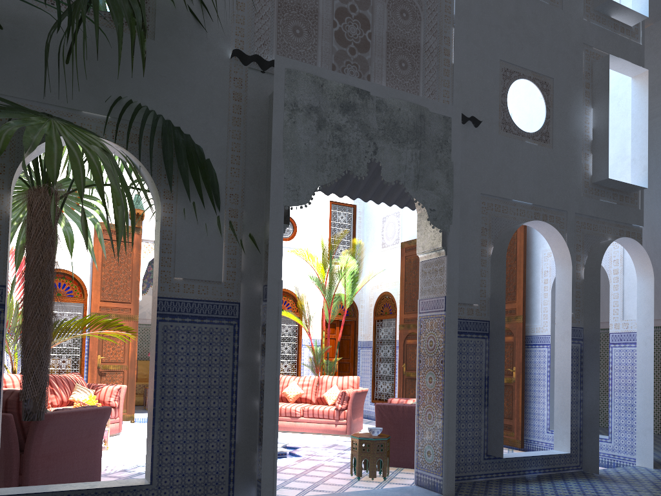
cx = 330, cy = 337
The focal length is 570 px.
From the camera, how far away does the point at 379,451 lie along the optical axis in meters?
4.21

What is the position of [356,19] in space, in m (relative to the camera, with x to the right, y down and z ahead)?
(0.16, -1.98, 3.52)

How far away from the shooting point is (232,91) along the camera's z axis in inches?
124

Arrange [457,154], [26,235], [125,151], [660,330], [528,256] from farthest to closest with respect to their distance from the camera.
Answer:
[660,330] > [528,256] > [457,154] > [26,235] > [125,151]

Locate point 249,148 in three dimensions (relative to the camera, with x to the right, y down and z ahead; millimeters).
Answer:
(-458, -1069, 3197)

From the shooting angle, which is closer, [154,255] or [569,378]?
[154,255]

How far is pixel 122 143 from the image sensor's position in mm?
2872

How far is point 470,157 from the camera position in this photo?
12.9ft

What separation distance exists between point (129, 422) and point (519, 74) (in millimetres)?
5845

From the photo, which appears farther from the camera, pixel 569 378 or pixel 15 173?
pixel 569 378

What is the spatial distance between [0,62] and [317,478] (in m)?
3.17

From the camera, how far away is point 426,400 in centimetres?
358

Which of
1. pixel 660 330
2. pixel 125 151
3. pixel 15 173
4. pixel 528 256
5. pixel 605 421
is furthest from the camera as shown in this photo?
pixel 605 421

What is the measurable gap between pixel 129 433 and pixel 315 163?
177 inches

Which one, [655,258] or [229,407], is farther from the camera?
[655,258]

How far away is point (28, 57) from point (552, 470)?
13.6ft

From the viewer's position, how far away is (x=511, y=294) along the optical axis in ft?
19.5

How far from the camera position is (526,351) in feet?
19.2

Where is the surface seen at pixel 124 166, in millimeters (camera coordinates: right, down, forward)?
(-1076, -895, 2959)

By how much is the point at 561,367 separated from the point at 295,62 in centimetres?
280

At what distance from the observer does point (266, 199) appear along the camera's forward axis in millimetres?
3211

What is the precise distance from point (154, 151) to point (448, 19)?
2.29 meters

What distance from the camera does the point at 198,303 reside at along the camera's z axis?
9.94 ft
